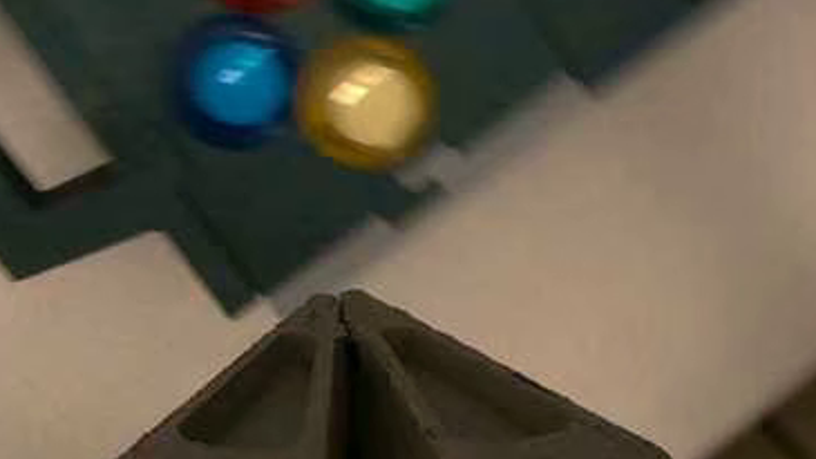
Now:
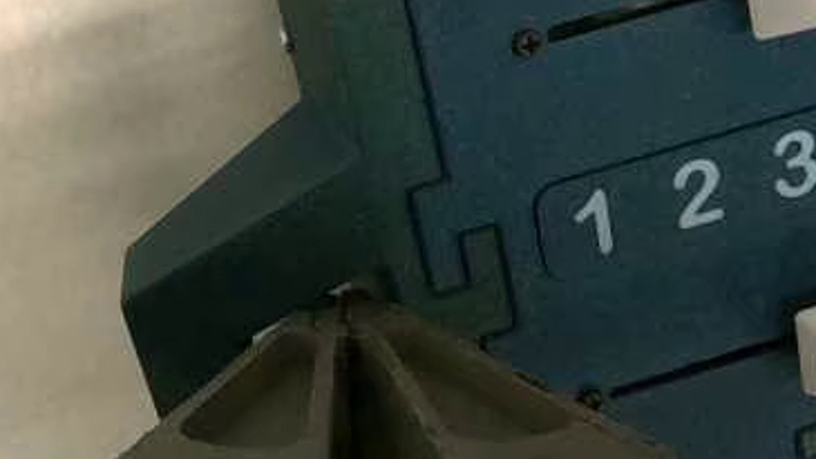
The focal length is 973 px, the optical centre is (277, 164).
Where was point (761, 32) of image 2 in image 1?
out of view
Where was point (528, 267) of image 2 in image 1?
out of view
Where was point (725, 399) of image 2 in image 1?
out of view
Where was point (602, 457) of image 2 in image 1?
on the gripper
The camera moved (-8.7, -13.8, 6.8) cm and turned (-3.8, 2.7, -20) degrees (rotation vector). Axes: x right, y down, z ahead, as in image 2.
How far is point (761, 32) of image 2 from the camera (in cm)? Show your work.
Same point in image 1: out of view, so can't triangulate
Depth by eye ≈ 13.0 cm
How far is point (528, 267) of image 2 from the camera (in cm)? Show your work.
Same point in image 1: out of view, so can't triangulate
Depth by eye ≈ 13.9 cm
